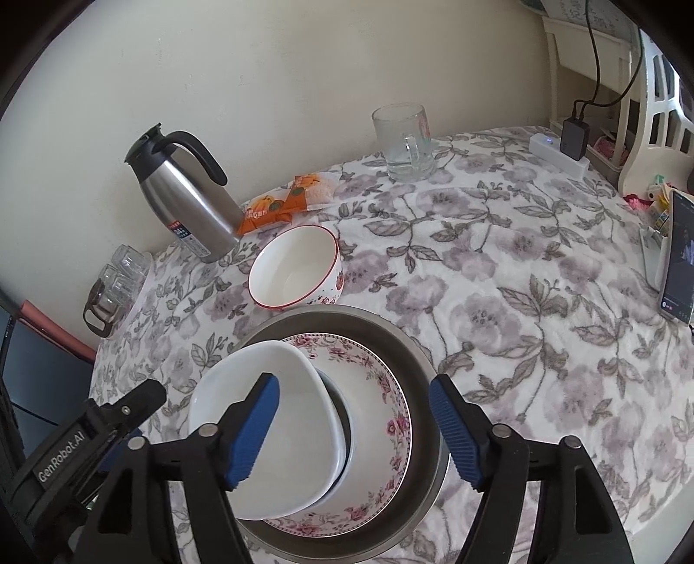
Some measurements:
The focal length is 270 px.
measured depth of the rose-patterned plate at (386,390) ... 0.206 m
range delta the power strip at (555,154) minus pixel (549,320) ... 0.075 m
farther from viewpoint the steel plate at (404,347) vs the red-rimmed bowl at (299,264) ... the red-rimmed bowl
